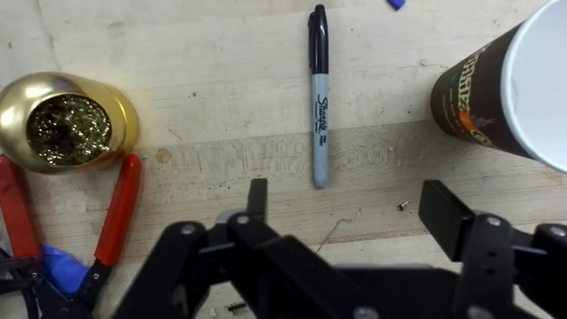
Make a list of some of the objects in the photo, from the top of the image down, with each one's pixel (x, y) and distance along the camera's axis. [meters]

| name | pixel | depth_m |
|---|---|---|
| black sharpie marker | [318, 33] | 0.242 |
| brown paper cup | [507, 95] | 0.149 |
| red handled wire stripper | [21, 229] | 0.249 |
| blue plastic piece | [67, 274] | 0.263 |

